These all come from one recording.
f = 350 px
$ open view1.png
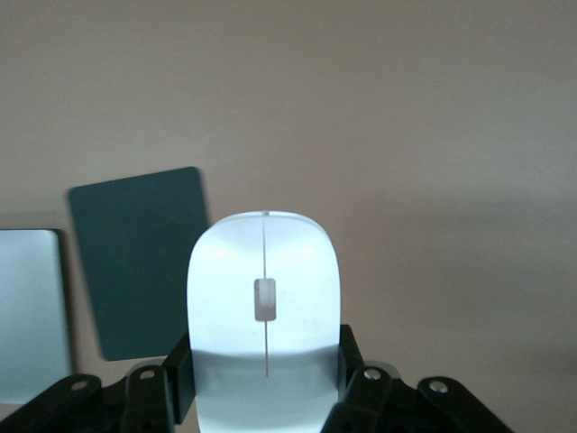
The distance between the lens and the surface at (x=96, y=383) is 4.2 inches.
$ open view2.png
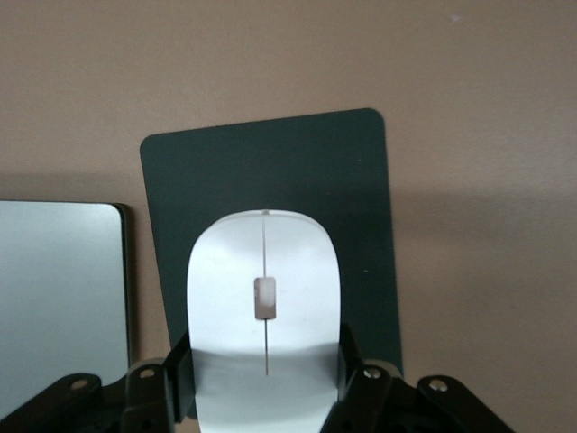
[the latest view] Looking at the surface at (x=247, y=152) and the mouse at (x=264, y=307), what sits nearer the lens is the mouse at (x=264, y=307).
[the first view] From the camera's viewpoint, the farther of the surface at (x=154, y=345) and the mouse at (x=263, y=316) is the surface at (x=154, y=345).
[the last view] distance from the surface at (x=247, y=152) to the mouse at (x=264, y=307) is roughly 5.4 inches
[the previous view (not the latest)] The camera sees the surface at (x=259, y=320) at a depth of 4.8 inches.
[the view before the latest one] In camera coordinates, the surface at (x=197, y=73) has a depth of 14.4 inches.
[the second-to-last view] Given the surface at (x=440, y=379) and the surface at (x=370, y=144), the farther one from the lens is the surface at (x=370, y=144).
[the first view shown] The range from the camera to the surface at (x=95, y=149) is 15.2 inches.
